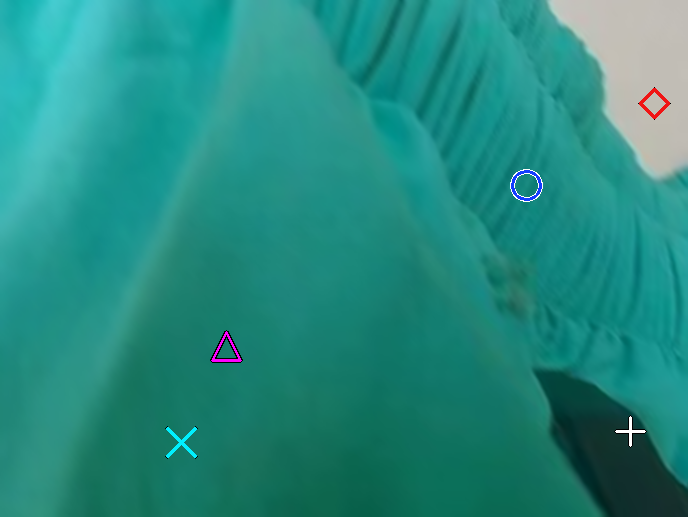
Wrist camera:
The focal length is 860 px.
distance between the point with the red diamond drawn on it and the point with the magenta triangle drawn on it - 23 cm.
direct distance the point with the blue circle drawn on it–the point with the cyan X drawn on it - 5 cm.
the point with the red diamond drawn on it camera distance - 27 cm.
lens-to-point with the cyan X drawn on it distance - 7 cm.
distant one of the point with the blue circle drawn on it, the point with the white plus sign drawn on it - The point with the blue circle drawn on it.
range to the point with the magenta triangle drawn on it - 7 cm.
